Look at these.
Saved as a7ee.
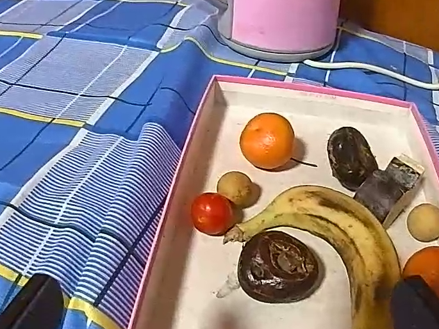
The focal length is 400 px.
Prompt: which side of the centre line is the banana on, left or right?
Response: Right.

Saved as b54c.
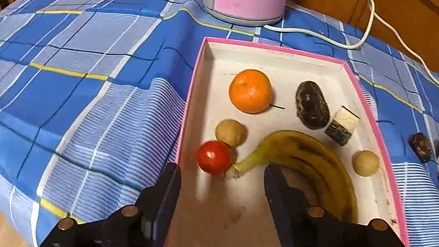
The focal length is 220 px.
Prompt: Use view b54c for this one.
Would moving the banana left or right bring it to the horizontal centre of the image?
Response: Left.

